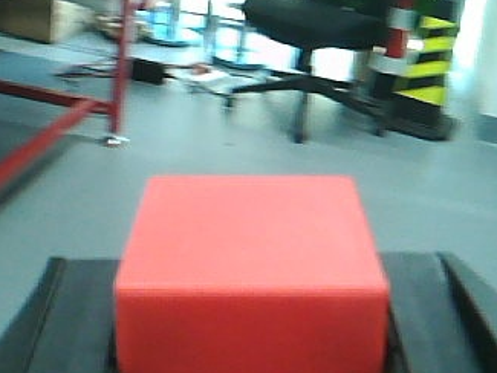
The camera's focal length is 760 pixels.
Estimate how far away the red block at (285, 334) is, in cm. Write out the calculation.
True size ≈ 3.1 cm
Edges: (116, 334), (384, 334)
Apparent size = 384 − 116 = 268 px
Distance = focal length × true size ÷ apparent size = 760 × 3.1 ÷ 268 = 8.8 cm
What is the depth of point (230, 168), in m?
2.544
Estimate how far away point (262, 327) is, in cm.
8.8
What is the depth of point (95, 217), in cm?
213.4
